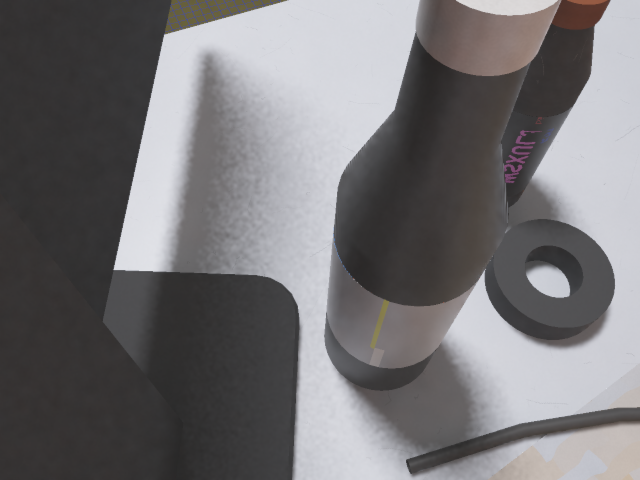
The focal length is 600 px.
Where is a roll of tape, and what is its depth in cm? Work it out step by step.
Location: (569, 259)
Edge pixels: (522, 331), (579, 230)
Size in pixels = sqrt((579 - 522)^2 + (331 - 230)^2) = 116 px
Real size: about 6.8 cm
Distance = focal length * real size / size in pixels = 600 * 6.8 / 116 = 35.2 cm
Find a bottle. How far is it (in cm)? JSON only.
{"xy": [428, 190], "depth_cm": 17.3}
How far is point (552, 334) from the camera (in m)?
0.325
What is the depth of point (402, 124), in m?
0.165
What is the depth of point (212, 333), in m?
0.319
